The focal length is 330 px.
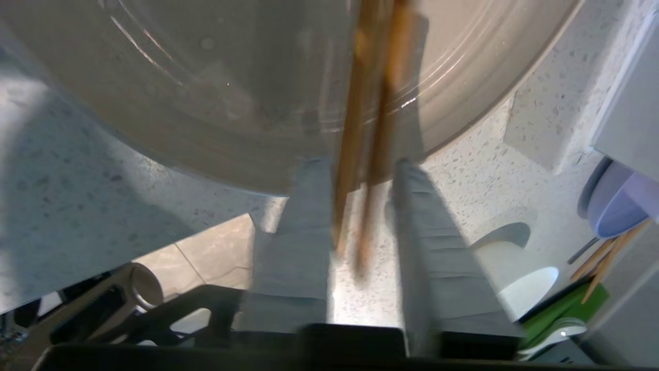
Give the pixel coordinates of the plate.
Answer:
[206,93]

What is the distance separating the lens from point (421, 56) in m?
0.146

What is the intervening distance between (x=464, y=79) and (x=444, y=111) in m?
0.017

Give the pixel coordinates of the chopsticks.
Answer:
(353, 123)

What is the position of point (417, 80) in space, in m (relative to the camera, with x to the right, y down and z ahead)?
(0.039, -0.048, 0.150)

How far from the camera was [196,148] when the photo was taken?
11.9cm

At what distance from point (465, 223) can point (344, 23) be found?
0.629 feet

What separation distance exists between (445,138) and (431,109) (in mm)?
15

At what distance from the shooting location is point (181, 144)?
0.380 ft

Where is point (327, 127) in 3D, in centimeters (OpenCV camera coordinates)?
(-0.1, -2.6, 14.8)

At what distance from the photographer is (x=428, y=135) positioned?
0.502 feet

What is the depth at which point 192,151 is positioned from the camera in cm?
11.8

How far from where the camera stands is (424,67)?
14.9 centimetres

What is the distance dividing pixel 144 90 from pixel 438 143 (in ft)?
0.390

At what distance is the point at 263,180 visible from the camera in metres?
0.134

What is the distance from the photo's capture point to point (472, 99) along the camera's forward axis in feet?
0.496
